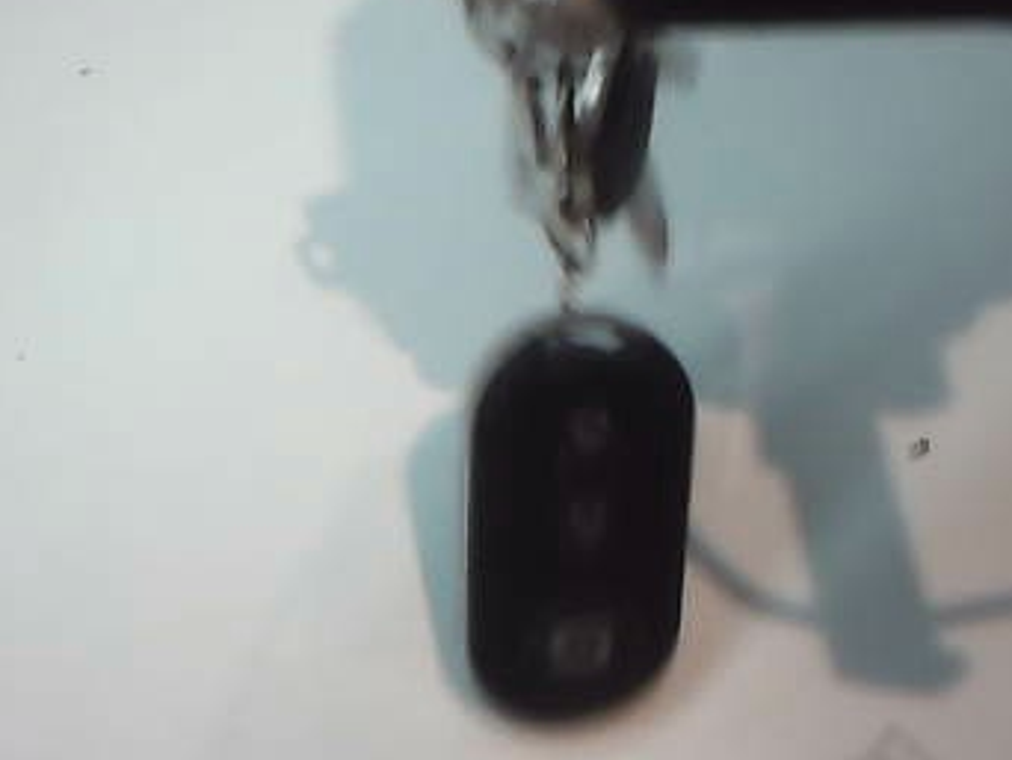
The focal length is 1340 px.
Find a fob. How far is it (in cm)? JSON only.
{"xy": [587, 409], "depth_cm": 19.6}
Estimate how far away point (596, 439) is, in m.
0.196
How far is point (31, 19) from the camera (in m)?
0.260
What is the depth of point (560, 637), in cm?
20.5
